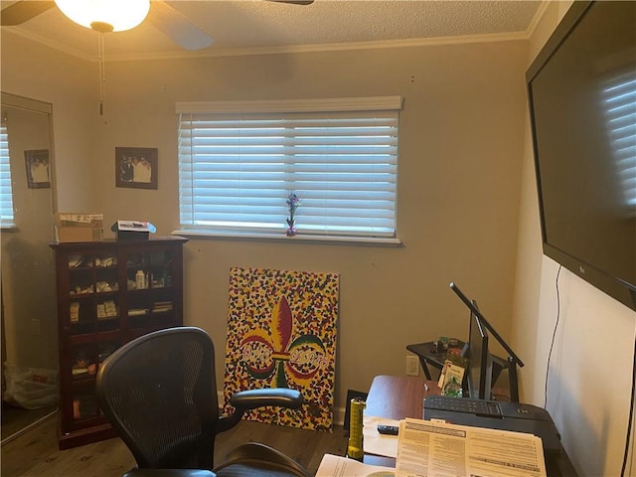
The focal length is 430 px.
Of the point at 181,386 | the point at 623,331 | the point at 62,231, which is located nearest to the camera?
the point at 623,331

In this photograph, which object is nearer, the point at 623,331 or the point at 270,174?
the point at 623,331

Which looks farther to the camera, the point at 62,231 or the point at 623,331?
the point at 62,231

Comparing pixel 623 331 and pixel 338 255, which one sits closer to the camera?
pixel 623 331

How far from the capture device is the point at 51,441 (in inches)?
105

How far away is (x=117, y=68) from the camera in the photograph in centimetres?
316

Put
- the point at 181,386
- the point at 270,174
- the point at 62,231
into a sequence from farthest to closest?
the point at 270,174
the point at 62,231
the point at 181,386

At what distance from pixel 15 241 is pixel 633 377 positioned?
3.28 m

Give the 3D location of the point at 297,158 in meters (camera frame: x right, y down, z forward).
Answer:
(-0.14, -0.54, 2.93)

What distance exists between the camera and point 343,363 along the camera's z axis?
2.96m

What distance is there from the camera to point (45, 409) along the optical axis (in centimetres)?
296

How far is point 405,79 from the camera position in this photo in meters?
2.70

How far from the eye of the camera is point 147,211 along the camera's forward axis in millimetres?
3207

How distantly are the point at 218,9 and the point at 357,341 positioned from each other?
2.16 metres

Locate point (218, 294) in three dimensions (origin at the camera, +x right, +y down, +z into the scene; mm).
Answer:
(-721, 405, 3137)

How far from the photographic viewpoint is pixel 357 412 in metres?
1.34

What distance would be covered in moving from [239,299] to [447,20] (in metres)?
2.16

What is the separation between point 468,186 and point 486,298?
71cm

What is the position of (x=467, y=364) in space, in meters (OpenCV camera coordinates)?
(0.59, 0.49, 1.71)

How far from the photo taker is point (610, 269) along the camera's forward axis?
94cm

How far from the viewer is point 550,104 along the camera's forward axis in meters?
1.30

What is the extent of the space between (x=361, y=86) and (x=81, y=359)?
2456mm

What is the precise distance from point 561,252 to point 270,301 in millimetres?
2003
